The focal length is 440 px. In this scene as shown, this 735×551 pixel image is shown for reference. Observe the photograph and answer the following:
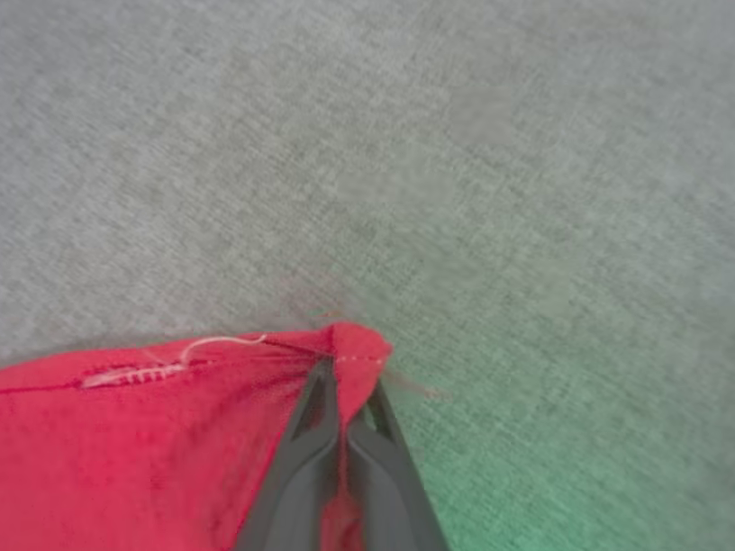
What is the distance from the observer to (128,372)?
0.093 m

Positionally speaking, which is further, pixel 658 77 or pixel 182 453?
pixel 658 77

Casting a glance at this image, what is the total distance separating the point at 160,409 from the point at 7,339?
42 millimetres

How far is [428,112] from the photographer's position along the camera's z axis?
0.111 m

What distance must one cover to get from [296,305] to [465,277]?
0.127ft

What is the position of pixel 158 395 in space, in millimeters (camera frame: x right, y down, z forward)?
(-45, 26, 92)

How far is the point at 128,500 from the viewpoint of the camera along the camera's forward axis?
0.088 meters

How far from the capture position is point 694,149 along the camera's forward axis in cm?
11.6

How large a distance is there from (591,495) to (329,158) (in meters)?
0.096

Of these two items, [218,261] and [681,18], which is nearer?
[218,261]

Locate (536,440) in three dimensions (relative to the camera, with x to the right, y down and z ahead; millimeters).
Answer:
(37, 36, 99)

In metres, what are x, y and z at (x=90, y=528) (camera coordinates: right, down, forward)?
(-0.058, 0.053, 0.087)

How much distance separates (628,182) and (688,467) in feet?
0.218

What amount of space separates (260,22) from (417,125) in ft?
0.159

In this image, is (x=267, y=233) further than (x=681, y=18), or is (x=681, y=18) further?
(x=681, y=18)

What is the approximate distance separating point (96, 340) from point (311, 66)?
0.083m

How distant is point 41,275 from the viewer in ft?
0.326

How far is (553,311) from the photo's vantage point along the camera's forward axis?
0.104 metres

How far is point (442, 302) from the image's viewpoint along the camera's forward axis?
0.102 metres

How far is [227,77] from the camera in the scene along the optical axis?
0.110 meters

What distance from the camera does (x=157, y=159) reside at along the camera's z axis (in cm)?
10.5
